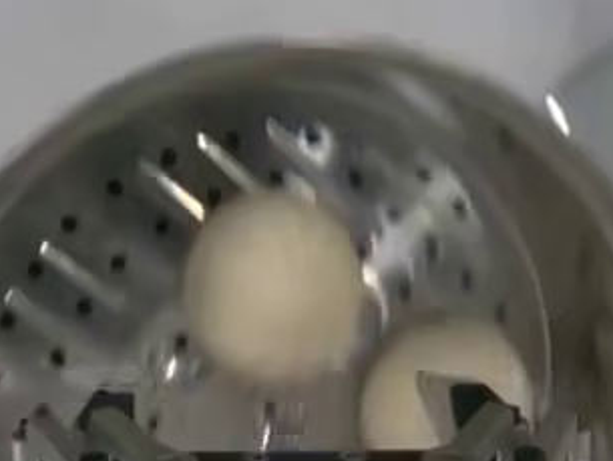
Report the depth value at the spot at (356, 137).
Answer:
The spot at (356, 137) sits about 29.0 centimetres away.
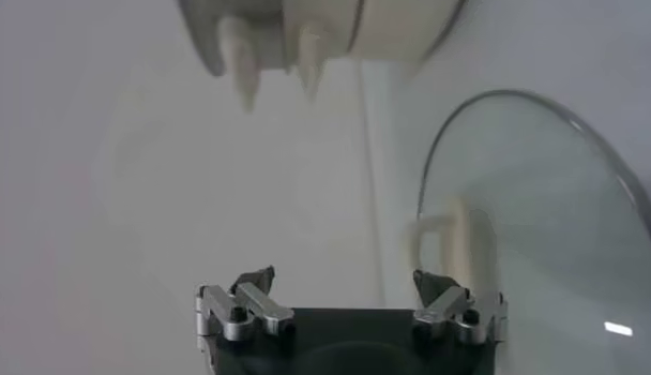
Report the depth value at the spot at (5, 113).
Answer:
The spot at (5, 113) sits about 59.4 centimetres away.
